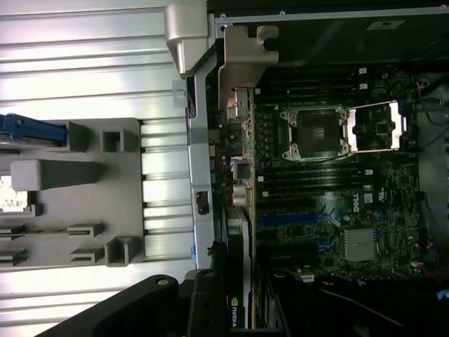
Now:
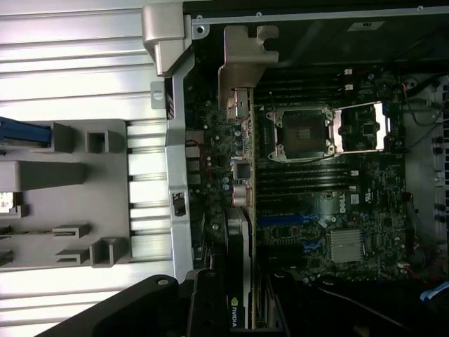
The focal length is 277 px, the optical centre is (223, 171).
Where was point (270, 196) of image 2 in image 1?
[284, 195]
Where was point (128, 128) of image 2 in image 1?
[142, 127]
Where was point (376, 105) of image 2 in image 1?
[392, 104]
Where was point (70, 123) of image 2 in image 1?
[84, 122]
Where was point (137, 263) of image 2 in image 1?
[150, 262]
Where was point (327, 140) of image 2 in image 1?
[341, 139]
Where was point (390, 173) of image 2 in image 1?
[403, 172]
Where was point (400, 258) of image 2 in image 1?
[414, 257]
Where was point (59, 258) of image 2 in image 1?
[74, 257]
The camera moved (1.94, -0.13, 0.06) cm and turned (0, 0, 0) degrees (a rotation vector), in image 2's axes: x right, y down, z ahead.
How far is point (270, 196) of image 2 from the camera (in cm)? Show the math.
In image 1: (284, 195)
Lens distortion: small
Without the rotation = (284, 195) rotated by (0, 0, 0) degrees = (284, 195)
Shift in x = 284 - 270 = 14 px
Pixels from centre = 284 - 223 = 61 px
Depth = (focal length · move right - pixels from centre · move ahead) / shift = (277 · 1.94 - 61 · 0.06) / 14 = (537.38 - 3.66) / 14 = 533.72 / 14 = 38.1 cm
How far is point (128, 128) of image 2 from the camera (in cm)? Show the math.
In image 1: (142, 127)
Lens distortion: small
Without the rotation = (142, 127) rotated by (0, 0, 0) degrees = (142, 127)
Shift in x = 142 - 128 = 14 px
Pixels from centre = 142 - 223 = -81 px
Depth = (focal length · move right - pixels from centre · move ahead) / shift = (277 · 1.94 - (-81) · 0.06) / 14 = (537.38 - (-4.86)) / 14 = 542.24 / 14 = 38.7 cm
